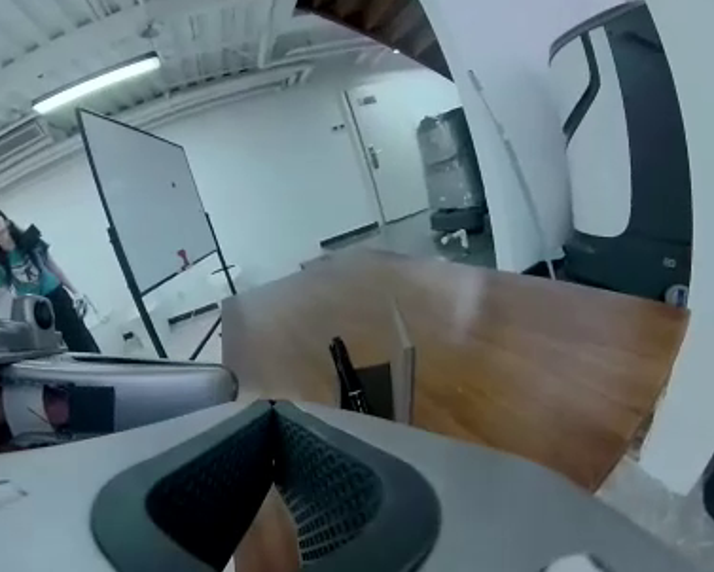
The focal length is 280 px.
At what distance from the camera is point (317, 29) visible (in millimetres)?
2309

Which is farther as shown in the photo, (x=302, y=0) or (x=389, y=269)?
(x=302, y=0)

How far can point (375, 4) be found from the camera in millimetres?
1840

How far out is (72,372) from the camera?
0.077 metres

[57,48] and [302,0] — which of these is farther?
[302,0]

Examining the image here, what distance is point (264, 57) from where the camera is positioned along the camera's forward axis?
7.379ft

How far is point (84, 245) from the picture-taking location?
7.480ft

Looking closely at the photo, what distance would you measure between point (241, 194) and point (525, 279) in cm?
321.6

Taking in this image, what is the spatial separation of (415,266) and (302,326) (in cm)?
36.6

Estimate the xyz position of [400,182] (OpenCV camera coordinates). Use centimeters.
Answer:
(65.3, -142.7, 396.0)

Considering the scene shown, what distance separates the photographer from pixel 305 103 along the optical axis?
10.496 feet

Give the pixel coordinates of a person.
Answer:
(17,264)

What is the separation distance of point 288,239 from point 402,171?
1.898 metres

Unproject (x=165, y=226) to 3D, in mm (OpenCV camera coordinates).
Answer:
(-1025, -314, 1296)

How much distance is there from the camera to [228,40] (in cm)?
198.4

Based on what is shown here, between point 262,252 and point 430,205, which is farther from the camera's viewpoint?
point 262,252

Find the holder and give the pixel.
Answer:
[398,368]

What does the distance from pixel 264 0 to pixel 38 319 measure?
2671 millimetres

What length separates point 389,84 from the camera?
3635 millimetres

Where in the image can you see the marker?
(341, 372)
